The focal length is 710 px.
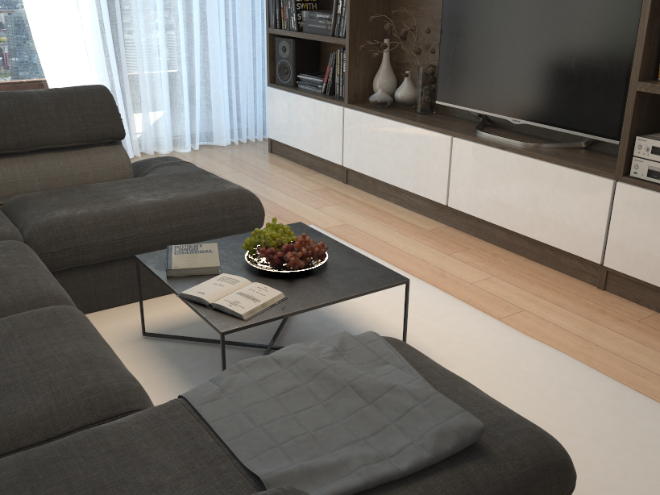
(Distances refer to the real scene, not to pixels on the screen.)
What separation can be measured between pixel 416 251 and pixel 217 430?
2.25 m

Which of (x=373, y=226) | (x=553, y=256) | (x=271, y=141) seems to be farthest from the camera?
(x=271, y=141)

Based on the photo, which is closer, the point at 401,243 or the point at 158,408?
the point at 158,408

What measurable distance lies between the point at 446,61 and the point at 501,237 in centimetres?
106

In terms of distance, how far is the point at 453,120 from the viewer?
4.07 m

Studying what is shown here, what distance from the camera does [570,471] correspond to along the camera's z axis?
1.49 m

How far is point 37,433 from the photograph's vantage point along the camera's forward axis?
1530 millimetres

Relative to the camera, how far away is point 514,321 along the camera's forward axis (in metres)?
2.89

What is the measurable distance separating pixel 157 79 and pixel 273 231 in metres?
3.12

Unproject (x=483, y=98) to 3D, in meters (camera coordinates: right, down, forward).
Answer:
(0.82, -0.79, 3.79)

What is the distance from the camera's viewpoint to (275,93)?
17.1 feet

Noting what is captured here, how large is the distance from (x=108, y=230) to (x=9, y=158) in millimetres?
783

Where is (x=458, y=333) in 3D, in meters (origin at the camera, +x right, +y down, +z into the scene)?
(0.50, 0.33, 2.76)

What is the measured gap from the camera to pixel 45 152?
3.31 meters

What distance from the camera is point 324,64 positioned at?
5.21 metres

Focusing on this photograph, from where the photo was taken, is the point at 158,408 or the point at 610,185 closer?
the point at 158,408

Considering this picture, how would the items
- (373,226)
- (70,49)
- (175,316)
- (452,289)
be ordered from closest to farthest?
(175,316) → (452,289) → (373,226) → (70,49)

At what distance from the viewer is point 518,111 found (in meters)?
3.61

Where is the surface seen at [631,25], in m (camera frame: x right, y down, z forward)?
(1.28, -0.94, 3.01)

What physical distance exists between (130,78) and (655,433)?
14.0 feet

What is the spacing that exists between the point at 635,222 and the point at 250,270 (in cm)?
163

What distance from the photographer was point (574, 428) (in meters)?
2.19

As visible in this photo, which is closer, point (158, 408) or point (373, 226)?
point (158, 408)
